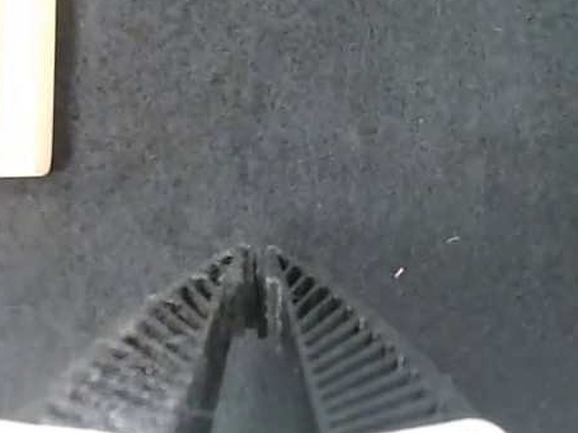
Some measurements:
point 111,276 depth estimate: 0.141m.
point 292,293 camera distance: 0.114m.
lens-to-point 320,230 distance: 0.138m.
